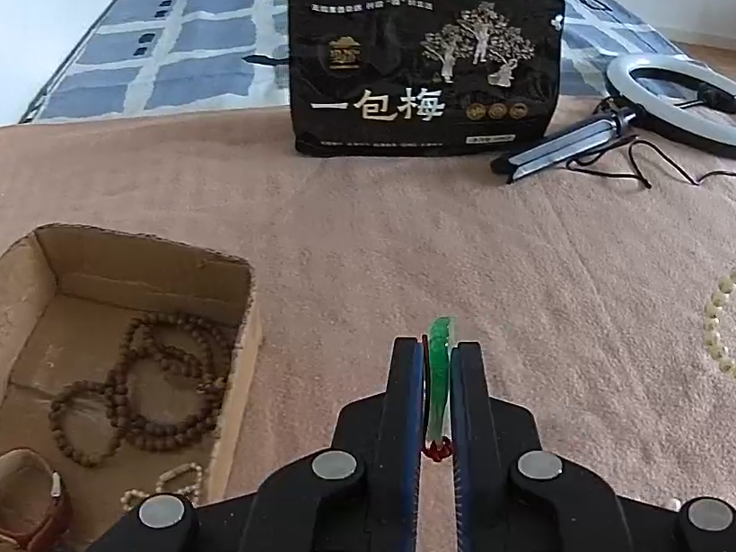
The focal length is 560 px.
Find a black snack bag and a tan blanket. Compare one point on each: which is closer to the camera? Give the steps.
Black snack bag: pixel (397, 69), depth ≈ 45.6 cm
Tan blanket: pixel (552, 295), depth ≈ 39.2 cm
Depths: 39.2 < 45.6
Closer to the camera: tan blanket
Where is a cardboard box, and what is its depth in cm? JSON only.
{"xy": [48, 316], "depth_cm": 30.4}
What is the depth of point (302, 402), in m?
0.304
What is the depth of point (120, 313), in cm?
32.1
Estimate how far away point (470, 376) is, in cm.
10.3
